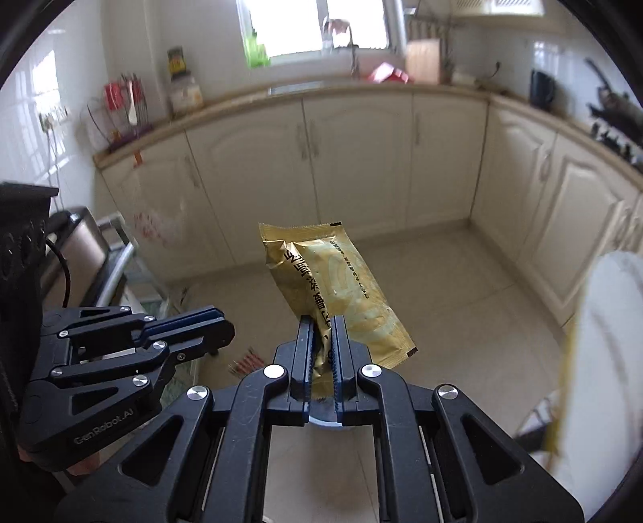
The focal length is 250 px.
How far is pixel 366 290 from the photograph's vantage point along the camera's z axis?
147 millimetres

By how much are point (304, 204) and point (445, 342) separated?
814 millimetres

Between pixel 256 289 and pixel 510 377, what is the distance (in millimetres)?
1189

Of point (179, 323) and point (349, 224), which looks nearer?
point (179, 323)

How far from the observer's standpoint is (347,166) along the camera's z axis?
955 millimetres

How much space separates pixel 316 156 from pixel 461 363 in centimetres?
96.7

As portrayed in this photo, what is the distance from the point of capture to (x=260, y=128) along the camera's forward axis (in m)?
0.787

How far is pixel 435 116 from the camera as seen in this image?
33.14 inches

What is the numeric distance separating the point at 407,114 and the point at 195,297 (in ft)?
4.235

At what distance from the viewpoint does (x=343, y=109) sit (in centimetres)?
78.8

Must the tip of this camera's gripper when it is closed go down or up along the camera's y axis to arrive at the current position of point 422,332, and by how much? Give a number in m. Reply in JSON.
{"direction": "down", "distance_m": 0.252}

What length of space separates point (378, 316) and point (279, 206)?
944mm

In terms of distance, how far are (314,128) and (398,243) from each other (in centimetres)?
75.3

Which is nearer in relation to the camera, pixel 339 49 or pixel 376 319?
pixel 376 319

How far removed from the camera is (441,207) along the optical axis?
47.23 inches

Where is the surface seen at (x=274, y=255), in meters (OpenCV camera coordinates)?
(-0.024, -0.002, 0.135)

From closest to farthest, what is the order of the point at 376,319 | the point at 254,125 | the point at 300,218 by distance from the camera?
1. the point at 376,319
2. the point at 254,125
3. the point at 300,218

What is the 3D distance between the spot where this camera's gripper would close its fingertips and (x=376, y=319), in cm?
3.4

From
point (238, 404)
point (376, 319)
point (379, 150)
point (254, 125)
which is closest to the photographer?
point (238, 404)

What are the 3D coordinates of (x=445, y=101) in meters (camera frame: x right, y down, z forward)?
(0.539, -0.669, 0.796)

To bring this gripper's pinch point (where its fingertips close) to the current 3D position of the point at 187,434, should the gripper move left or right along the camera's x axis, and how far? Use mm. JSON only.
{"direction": "left", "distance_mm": 37}

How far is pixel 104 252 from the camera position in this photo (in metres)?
0.495

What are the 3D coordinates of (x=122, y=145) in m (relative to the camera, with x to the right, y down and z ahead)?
(-0.882, -0.513, 0.769)

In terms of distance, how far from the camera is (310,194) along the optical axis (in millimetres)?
1014

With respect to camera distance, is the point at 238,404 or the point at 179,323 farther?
the point at 179,323

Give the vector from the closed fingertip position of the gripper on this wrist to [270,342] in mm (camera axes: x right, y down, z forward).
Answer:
(-196, 297, 822)

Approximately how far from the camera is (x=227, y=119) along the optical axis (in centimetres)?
73.9
